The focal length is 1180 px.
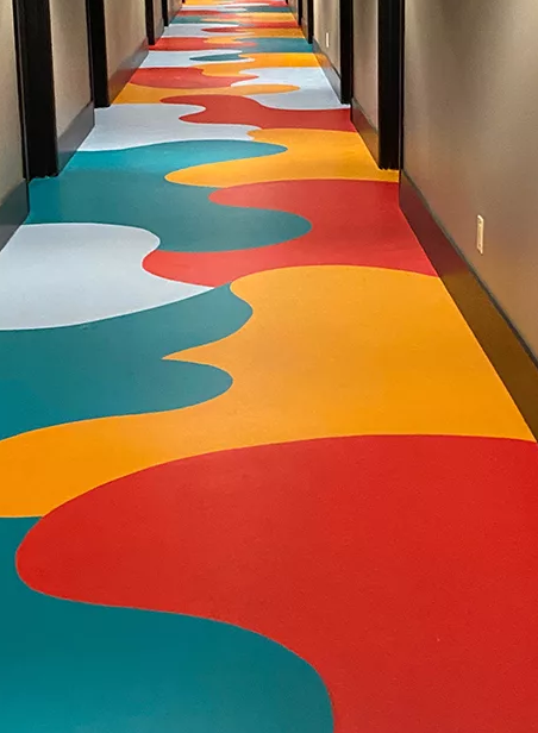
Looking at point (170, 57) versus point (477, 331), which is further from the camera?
point (170, 57)

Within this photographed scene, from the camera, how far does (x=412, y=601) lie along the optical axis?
9.14ft

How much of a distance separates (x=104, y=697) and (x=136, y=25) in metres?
11.3

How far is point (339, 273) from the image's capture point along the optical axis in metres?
5.26

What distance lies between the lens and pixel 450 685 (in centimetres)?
249

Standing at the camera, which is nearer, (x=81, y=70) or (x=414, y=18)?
(x=414, y=18)

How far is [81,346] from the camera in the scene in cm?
445

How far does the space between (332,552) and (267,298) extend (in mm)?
2071

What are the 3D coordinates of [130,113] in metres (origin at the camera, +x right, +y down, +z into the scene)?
(-1.17, -2.12, 9.87)

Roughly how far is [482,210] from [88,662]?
2.37 meters

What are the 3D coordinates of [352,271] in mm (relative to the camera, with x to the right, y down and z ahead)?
(375, -424, 5271)

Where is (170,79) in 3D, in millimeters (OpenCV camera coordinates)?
(-1008, -2921, 11875)

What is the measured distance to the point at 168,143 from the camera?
27.7ft

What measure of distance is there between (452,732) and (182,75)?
1046cm

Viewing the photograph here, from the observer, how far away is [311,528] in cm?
312

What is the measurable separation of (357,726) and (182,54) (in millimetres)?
12380

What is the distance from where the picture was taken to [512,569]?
9.53ft

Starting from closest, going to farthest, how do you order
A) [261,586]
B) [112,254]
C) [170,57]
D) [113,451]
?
[261,586]
[113,451]
[112,254]
[170,57]

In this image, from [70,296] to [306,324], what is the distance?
1096 mm

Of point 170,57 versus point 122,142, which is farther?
point 170,57

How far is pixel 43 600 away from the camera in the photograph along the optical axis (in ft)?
9.39

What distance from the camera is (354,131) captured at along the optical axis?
8.74m

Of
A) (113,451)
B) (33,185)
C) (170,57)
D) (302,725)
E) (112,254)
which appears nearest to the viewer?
(302,725)
